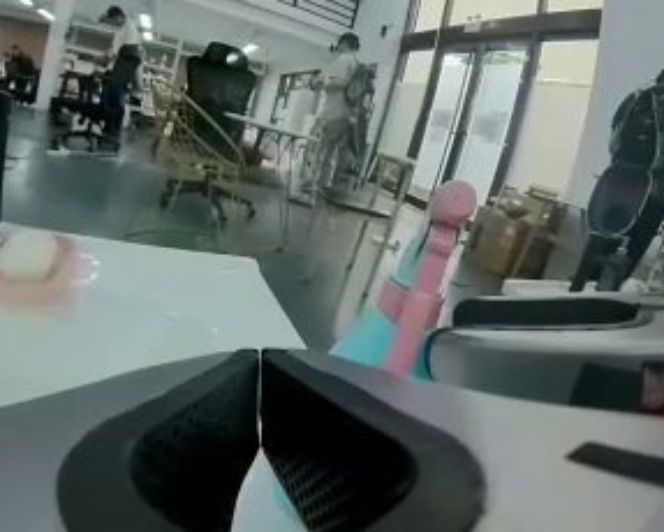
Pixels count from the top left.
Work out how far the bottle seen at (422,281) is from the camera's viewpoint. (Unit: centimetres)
14 cm

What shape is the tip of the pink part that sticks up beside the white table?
The tip is rounded.

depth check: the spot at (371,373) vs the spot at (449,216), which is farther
the spot at (449,216)

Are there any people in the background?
Yes, there are people standing.

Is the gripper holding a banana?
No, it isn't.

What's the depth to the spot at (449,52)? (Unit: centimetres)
435 cm

